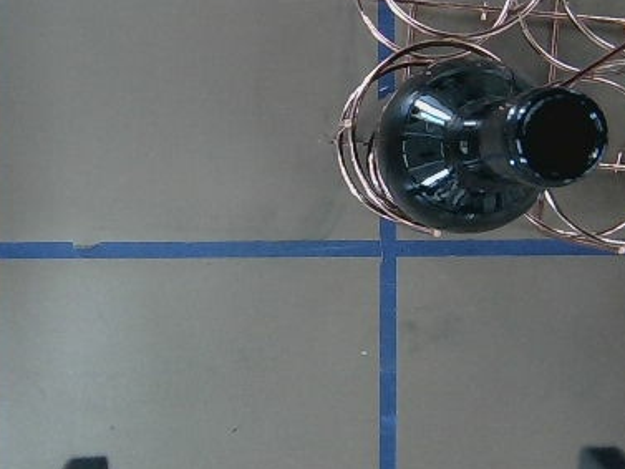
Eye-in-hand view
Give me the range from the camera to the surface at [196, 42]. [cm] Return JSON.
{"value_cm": 45.5}
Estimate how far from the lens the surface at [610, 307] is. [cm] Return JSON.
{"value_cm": 47.6}
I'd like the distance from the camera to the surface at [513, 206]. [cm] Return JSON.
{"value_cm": 30.6}
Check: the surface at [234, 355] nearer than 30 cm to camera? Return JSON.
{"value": false}
